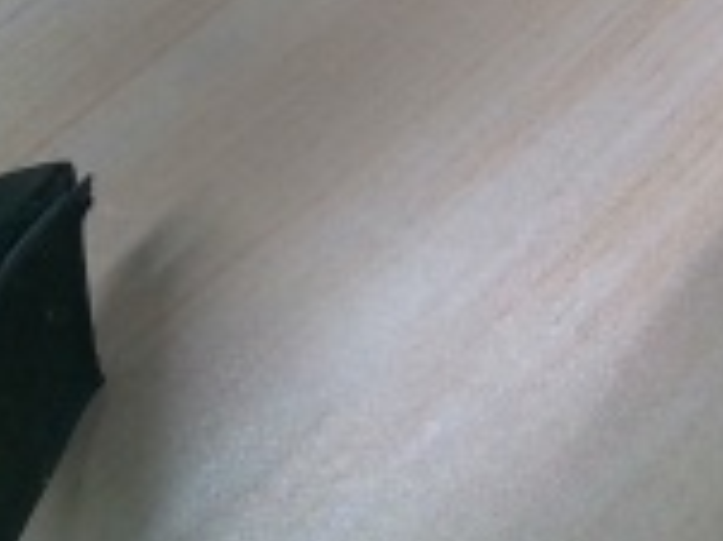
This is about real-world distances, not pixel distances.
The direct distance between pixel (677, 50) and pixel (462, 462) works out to 5.4 centimetres.
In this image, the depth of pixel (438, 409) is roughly 10.3 centimetres.
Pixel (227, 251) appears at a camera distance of 11.0 centimetres.
